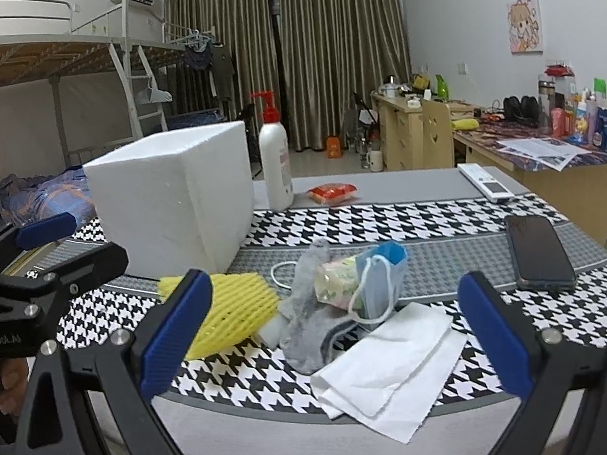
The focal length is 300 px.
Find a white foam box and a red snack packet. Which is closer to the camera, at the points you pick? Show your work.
White foam box: at (173, 201), depth ≈ 27.8 cm
Red snack packet: at (333, 192), depth ≈ 50.4 cm
Comparison: 27.8 < 50.4
Closer: white foam box
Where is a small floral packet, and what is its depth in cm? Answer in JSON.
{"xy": [337, 281], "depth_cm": 22.7}
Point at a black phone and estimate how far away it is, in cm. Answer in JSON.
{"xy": [539, 252], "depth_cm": 29.5}
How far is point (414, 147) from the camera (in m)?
1.875
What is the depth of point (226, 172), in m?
0.358
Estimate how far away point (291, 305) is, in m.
0.248
